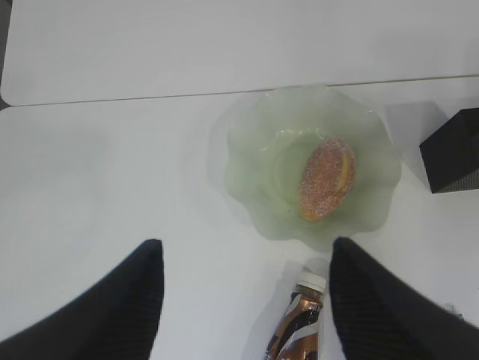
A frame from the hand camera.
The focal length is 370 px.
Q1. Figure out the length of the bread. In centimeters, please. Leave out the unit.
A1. 11.2

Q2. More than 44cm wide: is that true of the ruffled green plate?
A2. Nope

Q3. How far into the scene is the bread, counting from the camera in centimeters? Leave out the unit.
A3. 44.5

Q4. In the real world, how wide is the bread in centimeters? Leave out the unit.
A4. 5.8

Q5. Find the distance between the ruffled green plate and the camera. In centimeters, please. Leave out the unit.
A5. 51.8

